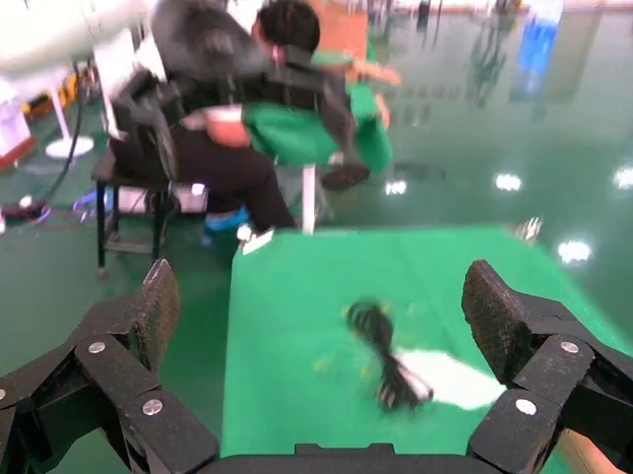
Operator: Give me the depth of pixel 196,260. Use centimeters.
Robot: Depth: 200cm.
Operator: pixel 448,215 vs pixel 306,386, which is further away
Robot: That's pixel 448,215.
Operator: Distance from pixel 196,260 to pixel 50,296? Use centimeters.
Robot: 62cm or so.
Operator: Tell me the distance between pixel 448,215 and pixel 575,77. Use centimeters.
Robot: They're about 263cm apart.
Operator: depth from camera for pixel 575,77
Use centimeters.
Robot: Looks like 399cm.
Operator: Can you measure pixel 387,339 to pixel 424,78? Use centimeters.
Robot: approx 376cm
